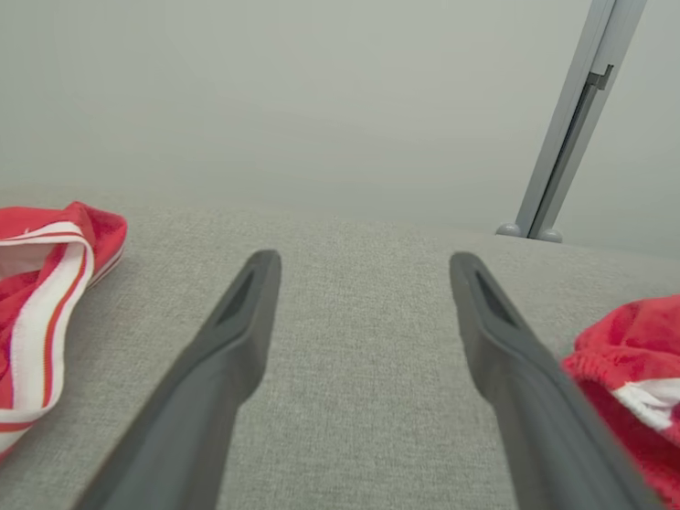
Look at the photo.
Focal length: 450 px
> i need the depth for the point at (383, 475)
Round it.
I'd estimate 8in.
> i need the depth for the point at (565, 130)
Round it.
I'd estimate 25in.
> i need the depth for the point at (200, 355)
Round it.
I'd estimate 3in.
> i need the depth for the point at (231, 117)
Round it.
I'd estimate 26in.
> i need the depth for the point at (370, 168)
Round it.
I'd estimate 27in.
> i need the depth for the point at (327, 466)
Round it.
I'd estimate 8in.
